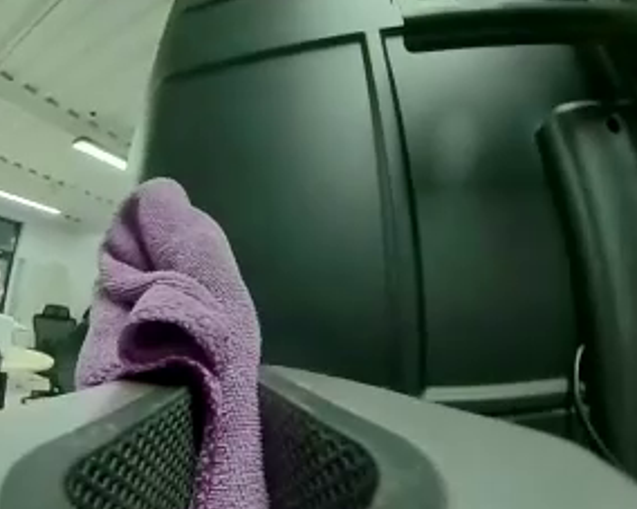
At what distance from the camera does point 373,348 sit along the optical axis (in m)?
0.236

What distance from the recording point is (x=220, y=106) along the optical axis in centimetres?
31.1

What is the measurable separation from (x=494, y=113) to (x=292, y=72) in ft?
0.616

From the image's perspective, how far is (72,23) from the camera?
148.4 cm

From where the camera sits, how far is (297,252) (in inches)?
10.29

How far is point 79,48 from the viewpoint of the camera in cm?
170.2

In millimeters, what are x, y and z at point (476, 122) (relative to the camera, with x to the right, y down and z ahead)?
(133, -102, 264)

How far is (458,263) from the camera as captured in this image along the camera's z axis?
0.793 feet

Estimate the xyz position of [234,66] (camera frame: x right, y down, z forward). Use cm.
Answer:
(-8.4, -20.4, 32.4)

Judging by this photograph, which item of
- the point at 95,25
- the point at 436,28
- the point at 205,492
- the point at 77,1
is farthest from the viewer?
the point at 95,25

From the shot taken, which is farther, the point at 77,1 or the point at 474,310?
the point at 77,1

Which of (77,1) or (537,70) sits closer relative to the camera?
(537,70)

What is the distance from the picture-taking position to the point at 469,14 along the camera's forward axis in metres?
0.194

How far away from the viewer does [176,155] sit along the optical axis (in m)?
0.307

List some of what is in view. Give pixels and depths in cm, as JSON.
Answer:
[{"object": "cloth", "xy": [182, 353], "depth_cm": 8.2}]

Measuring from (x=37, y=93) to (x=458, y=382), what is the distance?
338.3 cm

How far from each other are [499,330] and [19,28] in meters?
2.842

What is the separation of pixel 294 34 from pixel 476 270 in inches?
11.35
